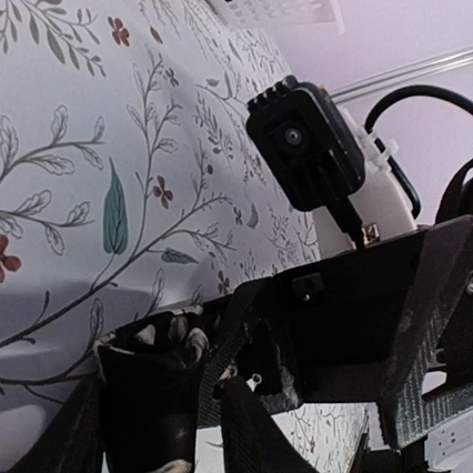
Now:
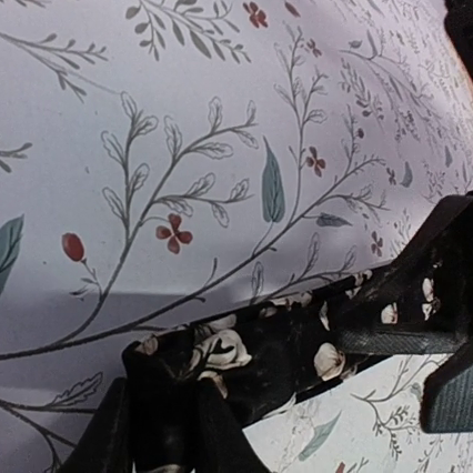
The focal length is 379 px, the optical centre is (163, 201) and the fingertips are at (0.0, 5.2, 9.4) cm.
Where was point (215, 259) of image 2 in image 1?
[47, 292]
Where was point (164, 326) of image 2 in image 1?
out of view
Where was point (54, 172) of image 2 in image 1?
out of view
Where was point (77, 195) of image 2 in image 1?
out of view
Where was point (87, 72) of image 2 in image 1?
out of view
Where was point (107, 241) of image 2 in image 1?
out of view
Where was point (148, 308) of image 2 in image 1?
out of view
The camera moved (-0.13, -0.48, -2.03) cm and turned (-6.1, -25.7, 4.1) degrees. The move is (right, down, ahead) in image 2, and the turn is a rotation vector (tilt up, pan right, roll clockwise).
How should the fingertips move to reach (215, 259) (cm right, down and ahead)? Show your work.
In image 1: (47, 292)
Lens distortion: too large to triangulate
Depth ≈ 12.5 cm
Right of the camera = (x − centre x) × depth ÷ focal length = (215 − 163) × 12.5 ÷ 379 = 1.7 cm
Down from the camera = (y − centre y) × depth ÷ focal length = (259 − 201) × 12.5 ÷ 379 = 1.9 cm
Offset = (right, down, depth) − fingertips = (1.7, 1.9, 12.5) − (0.0, 5.2, 9.4) = (1.7, -3.3, 3.1) cm
Would the fingertips close on that exact spot? no
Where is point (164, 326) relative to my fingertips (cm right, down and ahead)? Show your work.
In image 1: out of view, so can't triangulate
Depth ≈ 11.0 cm
Right of the camera ≈ 0.1 cm
Down from the camera ≈ 3.8 cm
Offset = (right, down, depth) − fingertips = (0.1, 3.8, 11.0) − (0.0, 5.2, 9.4) = (0.1, -1.4, 1.6) cm
Would the fingertips close on that exact spot? no
